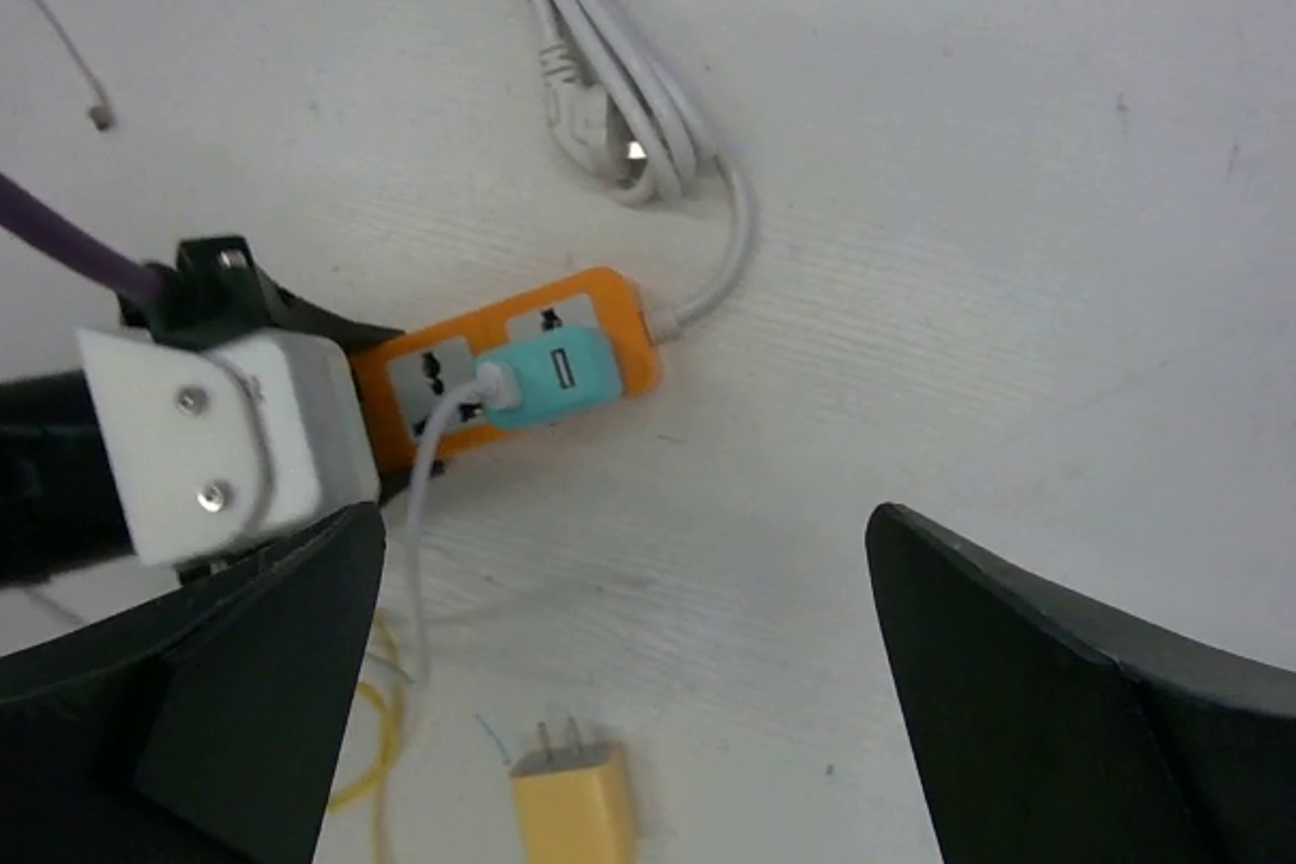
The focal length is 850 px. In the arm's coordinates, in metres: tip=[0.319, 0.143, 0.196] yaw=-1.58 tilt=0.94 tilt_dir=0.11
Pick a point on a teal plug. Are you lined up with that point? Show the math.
Teal plug: at (558, 371)
Where the gripper would land if lowered straight down: (704, 492)
Error right in the picture ≈ -0.045 m
Error up in the picture ≈ 0.043 m
Picture right, in the arm's axes = (cos(yaw), sin(yaw)) = (cos(-1.58), sin(-1.58)) = (-0.009, -1.000)
Picture up, in the arm's axes = (-sin(yaw), cos(yaw)) = (1.000, -0.009)
Move = error right × picture right + error up × picture up = -0.045 × (-0.009, -1.000) + 0.043 × (1.000, -0.009) = (0.043, 0.045) m
Target = tip + move = (0.319, 0.143) + (0.043, 0.045) = (0.362, 0.188) m
Distance to move = √(0.043² + 0.045²) = 0.062 m
Lined up (within 0.02 m)? 0.062 ≥ 0.02, so no
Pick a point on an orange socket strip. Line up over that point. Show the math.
Orange socket strip: at (406, 371)
Where the gripper would land if lowered straight down: (704, 492)
Error right in the picture ≈ -0.107 m
Error up in the picture ≈ 0.045 m
Picture right, in the arm's axes = (cos(yaw), sin(yaw)) = (cos(-1.58), sin(-1.58)) = (-0.009, -1.000)
Picture up, in the arm's axes = (-sin(yaw), cos(yaw)) = (1.000, -0.009)
Move = error right × picture right + error up × picture up = -0.107 × (-0.009, -1.000) + 0.045 × (1.000, -0.009) = (0.046, 0.107) m
Target = tip + move = (0.319, 0.143) + (0.046, 0.107) = (0.365, 0.250) m
Distance to move = √(0.046² + 0.107²) = 0.116 m
Already lined up (within 0.02 m)? 0.116 ≥ 0.02, so no
